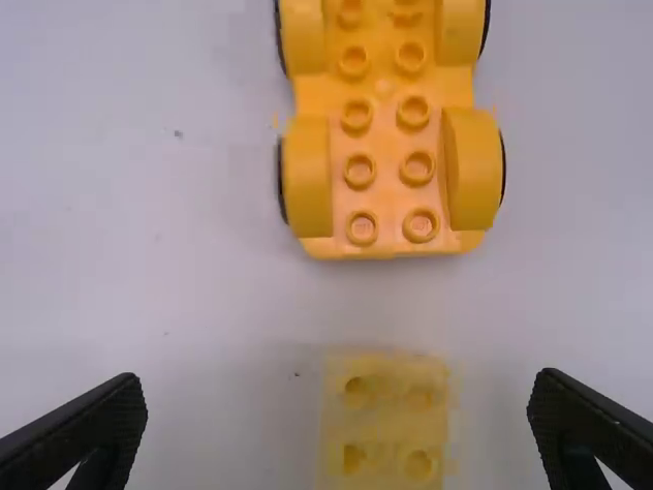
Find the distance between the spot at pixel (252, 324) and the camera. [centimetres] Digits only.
13.0

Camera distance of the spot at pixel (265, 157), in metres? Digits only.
0.136

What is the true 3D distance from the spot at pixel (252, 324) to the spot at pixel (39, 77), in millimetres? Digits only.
118

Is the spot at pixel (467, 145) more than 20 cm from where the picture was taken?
No.

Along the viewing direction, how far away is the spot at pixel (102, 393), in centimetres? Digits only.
8.0

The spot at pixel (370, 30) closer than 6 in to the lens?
Yes.

